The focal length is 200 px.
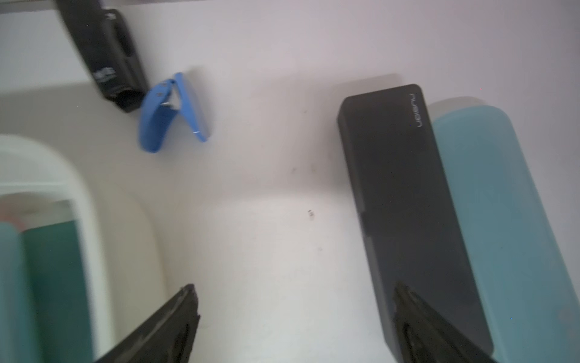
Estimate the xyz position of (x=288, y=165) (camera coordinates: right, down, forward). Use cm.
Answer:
(-0.1, -1.4, 19.0)

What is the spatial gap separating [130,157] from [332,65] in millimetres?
214

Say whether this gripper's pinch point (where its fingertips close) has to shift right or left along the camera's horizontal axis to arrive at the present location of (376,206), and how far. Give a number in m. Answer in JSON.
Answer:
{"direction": "right", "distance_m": 0.064}

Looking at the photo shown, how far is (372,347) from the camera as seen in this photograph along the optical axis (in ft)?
0.55

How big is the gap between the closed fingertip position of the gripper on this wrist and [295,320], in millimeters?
97

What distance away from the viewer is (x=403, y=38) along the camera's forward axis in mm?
209

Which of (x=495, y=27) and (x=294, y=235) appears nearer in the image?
(x=294, y=235)

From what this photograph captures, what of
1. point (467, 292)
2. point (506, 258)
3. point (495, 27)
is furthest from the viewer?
point (495, 27)

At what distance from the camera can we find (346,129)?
0.17 m

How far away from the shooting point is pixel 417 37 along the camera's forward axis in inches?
8.22

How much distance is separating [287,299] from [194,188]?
12.4cm

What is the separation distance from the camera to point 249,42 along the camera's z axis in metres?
0.21

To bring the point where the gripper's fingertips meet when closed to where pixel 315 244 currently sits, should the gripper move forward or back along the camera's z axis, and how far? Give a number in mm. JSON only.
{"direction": "forward", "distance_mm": 85}

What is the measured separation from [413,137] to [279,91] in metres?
0.13

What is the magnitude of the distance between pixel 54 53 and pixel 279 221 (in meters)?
0.28

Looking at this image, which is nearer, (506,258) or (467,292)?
(467,292)

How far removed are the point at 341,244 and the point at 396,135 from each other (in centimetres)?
9.8

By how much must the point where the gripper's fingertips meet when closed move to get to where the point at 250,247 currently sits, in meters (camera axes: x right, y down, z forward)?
(-0.040, 0.004, 0.085)

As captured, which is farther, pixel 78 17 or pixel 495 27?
pixel 495 27

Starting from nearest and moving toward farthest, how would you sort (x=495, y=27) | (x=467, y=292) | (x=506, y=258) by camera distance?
(x=467, y=292) < (x=506, y=258) < (x=495, y=27)

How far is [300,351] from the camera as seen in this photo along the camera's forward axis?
6.61 inches

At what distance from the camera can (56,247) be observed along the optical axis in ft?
0.55

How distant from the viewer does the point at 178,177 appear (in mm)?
189

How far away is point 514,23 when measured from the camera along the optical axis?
0.21 metres

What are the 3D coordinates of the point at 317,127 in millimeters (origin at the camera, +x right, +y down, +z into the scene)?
(27, -47, 195)

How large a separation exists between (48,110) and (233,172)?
19.8 centimetres

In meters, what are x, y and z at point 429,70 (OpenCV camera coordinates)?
(0.140, -0.103, 0.203)
